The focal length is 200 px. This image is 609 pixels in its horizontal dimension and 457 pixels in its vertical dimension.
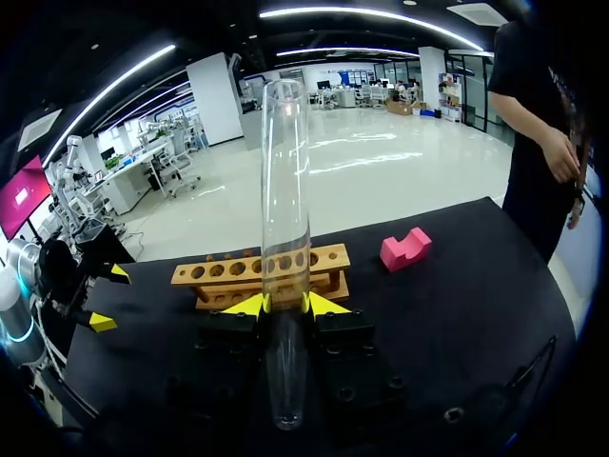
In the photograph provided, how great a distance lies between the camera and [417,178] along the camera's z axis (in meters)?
2.031

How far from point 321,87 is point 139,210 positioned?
20.272ft

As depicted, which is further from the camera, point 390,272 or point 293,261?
point 390,272

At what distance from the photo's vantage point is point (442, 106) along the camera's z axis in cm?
388.4

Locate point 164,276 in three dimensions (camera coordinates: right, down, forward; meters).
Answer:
(-0.274, 0.118, 0.357)

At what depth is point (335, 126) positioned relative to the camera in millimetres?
4047

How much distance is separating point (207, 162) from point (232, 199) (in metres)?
1.950

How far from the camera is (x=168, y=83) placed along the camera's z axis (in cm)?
386.5

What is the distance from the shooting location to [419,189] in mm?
1848

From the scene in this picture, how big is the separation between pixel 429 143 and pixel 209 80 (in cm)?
496.1

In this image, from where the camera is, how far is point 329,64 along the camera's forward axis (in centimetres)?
510.6

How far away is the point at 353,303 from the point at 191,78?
5.428 meters

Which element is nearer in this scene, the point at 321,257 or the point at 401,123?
the point at 321,257

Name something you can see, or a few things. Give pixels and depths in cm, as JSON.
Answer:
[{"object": "test tube", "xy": [285, 190], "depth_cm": 8.5}]

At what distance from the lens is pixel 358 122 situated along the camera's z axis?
4127mm

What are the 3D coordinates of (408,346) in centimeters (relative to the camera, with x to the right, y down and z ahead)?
(14.8, 15.9, 18.8)

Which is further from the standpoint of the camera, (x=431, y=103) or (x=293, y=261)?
(x=431, y=103)

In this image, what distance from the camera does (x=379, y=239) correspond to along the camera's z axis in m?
0.346
